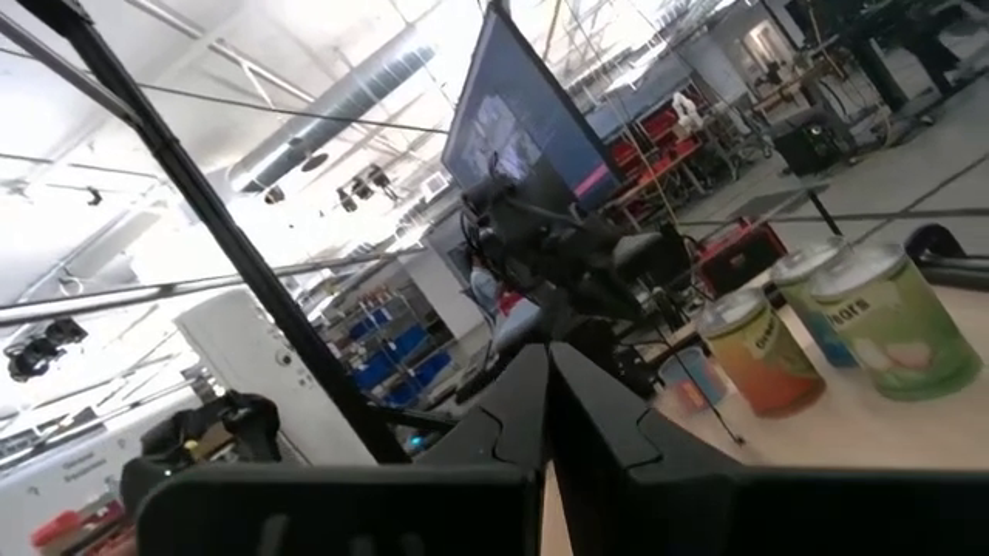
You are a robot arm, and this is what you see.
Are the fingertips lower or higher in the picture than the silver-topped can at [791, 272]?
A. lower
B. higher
A. lower
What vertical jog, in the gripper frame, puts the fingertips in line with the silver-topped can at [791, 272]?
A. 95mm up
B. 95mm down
B. 95mm down
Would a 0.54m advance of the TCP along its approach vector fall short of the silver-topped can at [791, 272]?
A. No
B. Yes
A. No
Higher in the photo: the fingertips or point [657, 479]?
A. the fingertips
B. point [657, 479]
A. the fingertips
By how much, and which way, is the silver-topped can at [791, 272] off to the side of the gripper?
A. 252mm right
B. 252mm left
A. 252mm right
